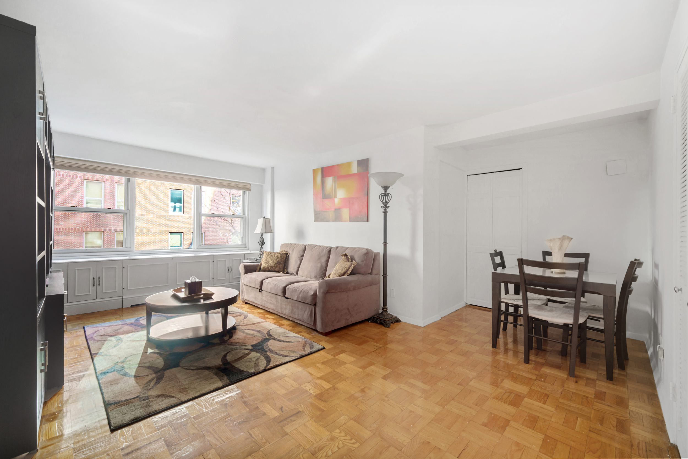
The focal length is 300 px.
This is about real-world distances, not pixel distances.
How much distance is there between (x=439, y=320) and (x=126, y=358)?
3.45 m

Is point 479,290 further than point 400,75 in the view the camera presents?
Yes

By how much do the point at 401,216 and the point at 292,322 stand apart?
6.44 ft

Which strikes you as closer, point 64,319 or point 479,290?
point 64,319

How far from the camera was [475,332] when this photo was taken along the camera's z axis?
3.45 m

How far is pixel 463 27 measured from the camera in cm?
188

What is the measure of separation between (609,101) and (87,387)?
483cm

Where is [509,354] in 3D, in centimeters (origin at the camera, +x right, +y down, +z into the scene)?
(158, 120, 285)

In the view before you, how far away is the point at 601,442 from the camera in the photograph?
5.42ft

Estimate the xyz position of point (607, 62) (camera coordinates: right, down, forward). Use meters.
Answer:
(2.01, -1.27, 2.27)

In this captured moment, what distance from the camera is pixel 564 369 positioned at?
2537 millimetres

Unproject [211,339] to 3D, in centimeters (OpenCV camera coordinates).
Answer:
(-140, 117, 315)

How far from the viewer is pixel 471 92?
277 centimetres

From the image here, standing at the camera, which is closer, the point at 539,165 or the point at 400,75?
the point at 400,75

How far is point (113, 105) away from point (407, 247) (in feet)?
12.1

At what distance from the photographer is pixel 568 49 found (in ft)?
6.89

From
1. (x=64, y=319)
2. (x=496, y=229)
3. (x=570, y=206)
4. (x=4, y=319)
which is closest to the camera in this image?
(x=4, y=319)

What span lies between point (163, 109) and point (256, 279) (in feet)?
7.99

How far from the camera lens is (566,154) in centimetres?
371

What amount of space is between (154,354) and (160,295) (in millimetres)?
656

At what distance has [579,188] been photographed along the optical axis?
363cm

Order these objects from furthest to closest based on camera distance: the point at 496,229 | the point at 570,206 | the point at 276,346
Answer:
the point at 496,229 → the point at 570,206 → the point at 276,346

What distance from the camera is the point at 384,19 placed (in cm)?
181
